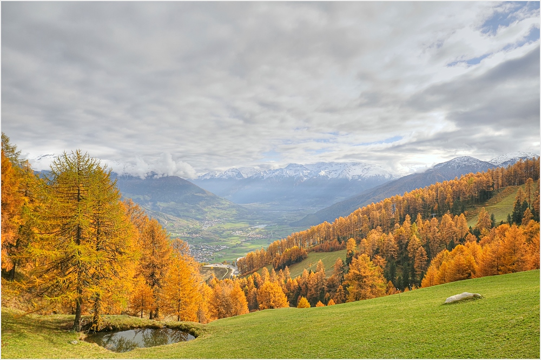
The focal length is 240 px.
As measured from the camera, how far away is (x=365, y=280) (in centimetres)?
6019

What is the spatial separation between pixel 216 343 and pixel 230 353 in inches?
158

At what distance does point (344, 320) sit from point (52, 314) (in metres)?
29.3

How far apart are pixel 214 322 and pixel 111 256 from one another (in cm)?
2138

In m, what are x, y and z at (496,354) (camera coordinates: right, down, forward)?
(12.94, 9.96, 13.64)

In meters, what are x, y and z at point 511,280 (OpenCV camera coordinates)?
(33.04, 13.79, 32.72)

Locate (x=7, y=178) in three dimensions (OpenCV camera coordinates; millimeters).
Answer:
(-29465, -121, 26719)

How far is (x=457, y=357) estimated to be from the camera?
1407 cm

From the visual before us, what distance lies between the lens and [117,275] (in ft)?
71.5

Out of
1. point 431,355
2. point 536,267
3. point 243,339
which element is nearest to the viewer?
point 431,355

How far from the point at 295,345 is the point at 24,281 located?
2129 cm

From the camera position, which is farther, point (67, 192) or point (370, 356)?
point (67, 192)

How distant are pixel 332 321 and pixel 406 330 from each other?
801 cm

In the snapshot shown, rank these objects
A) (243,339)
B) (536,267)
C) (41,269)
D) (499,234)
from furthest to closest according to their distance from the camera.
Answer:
1. (499,234)
2. (536,267)
3. (243,339)
4. (41,269)

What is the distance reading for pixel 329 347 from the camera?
1812cm

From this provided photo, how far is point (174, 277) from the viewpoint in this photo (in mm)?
33625

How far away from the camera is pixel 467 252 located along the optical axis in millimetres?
54844

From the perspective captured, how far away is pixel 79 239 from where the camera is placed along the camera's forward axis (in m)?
20.2

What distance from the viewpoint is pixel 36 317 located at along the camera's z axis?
20.9 meters

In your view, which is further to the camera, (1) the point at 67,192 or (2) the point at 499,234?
(2) the point at 499,234

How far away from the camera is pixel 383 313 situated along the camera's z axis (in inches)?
982

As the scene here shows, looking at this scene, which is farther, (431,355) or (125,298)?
(125,298)

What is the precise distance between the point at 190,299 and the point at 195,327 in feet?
24.3
